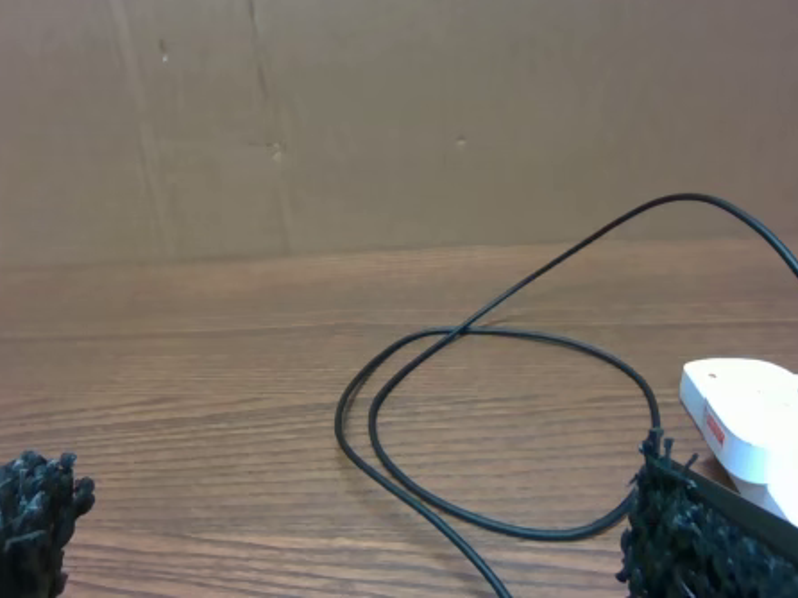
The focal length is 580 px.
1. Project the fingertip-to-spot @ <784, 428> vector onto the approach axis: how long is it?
roughly 5.6 inches
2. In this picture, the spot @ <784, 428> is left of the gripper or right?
right
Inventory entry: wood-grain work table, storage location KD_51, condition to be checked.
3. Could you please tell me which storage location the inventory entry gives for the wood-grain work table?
The storage location given is KD_51.
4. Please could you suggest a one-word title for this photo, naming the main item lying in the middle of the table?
Cable
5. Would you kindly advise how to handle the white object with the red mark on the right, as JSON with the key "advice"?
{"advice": "Grip it gently by its sides, and lift it slowly without squeezing hard."}
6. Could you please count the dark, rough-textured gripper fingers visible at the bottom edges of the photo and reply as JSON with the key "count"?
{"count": 2}
